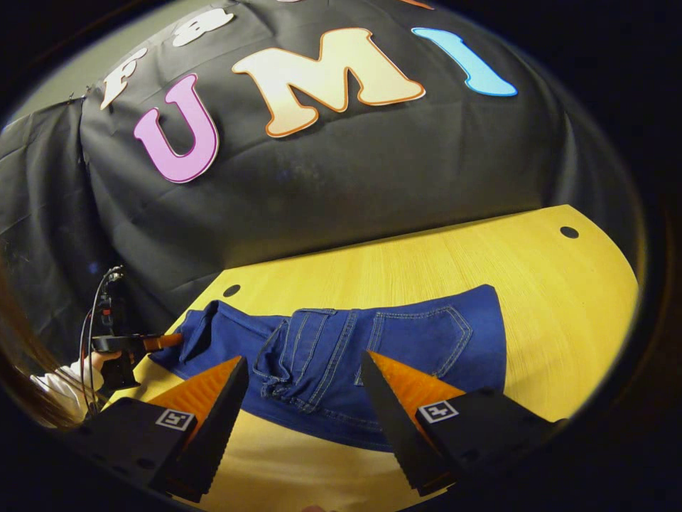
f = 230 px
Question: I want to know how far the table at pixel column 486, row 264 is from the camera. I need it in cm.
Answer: 34.5 centimeters.

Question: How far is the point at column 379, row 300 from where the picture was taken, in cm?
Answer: 35.9 centimeters.

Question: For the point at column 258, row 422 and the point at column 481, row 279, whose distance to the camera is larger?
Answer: The point at column 481, row 279.

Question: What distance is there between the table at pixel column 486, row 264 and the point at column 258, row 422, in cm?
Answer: 42.9 centimeters.

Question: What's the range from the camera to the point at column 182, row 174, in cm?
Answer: 44.9 centimeters.

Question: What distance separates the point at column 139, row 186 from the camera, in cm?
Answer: 46.3 centimeters.

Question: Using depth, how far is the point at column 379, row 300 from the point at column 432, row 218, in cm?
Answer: 25.2 centimeters.

